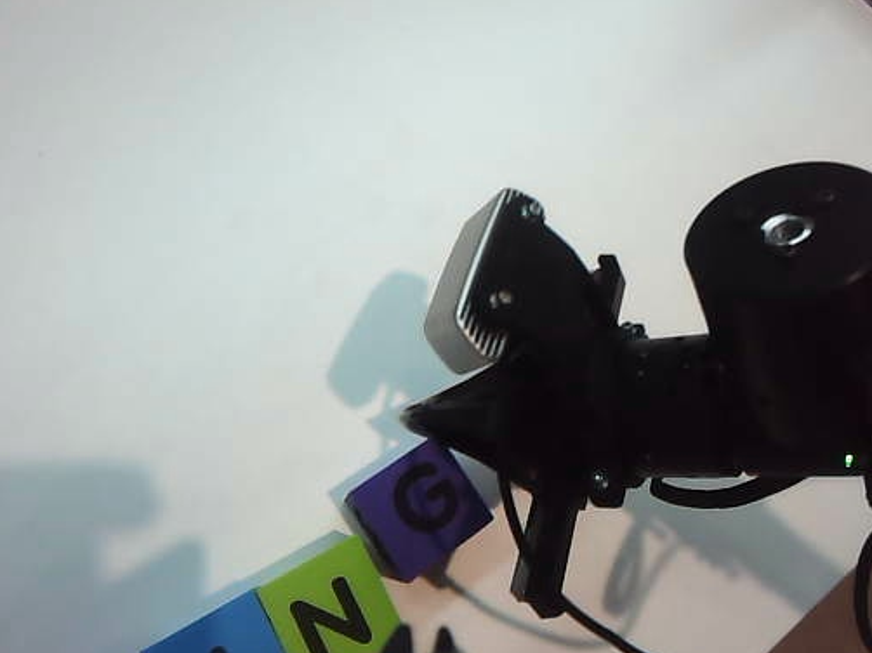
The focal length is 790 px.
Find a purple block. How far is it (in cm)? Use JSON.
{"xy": [419, 506], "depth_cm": 37.1}
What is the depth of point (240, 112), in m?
0.456
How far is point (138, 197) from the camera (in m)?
0.430
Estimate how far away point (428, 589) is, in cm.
41.0
